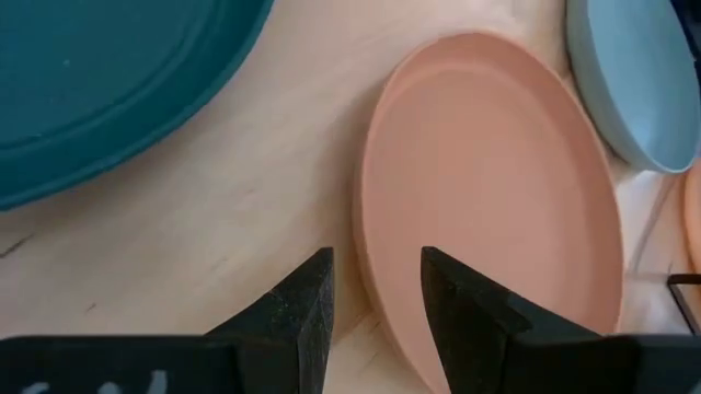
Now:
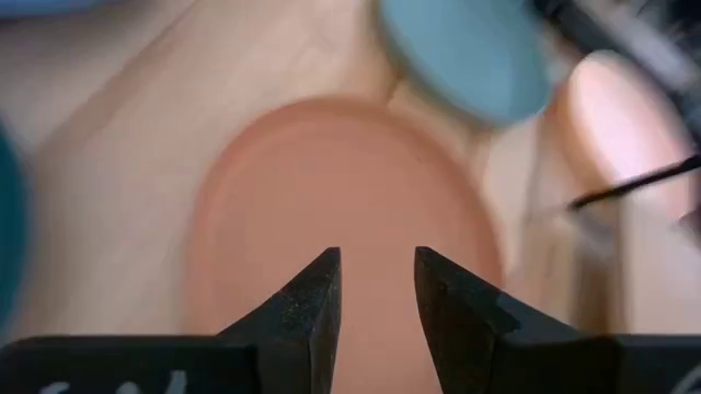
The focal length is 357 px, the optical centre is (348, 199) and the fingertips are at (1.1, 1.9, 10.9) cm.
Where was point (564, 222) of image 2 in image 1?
[659, 293]
